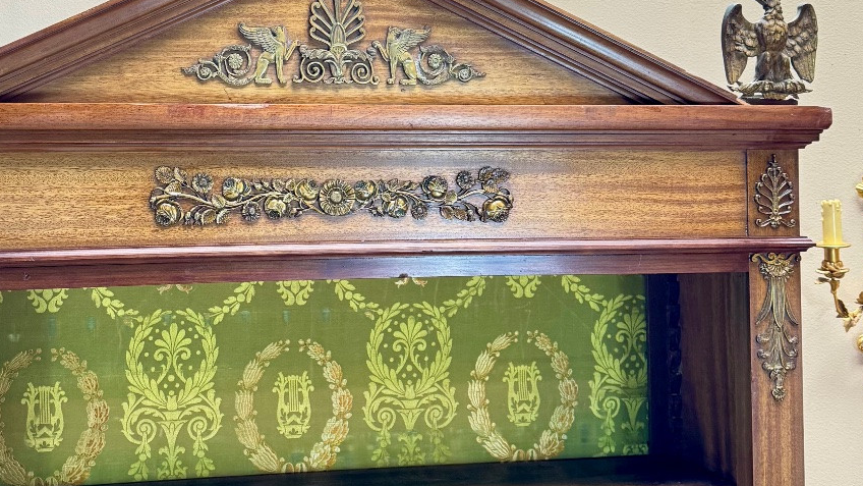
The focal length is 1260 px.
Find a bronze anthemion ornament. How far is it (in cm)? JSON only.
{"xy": [326, 198], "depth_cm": 142.6}
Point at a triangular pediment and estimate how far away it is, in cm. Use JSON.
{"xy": [323, 34], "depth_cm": 145.0}
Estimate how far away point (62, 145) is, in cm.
138.4
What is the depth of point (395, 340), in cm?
181.2
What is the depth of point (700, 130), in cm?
146.0
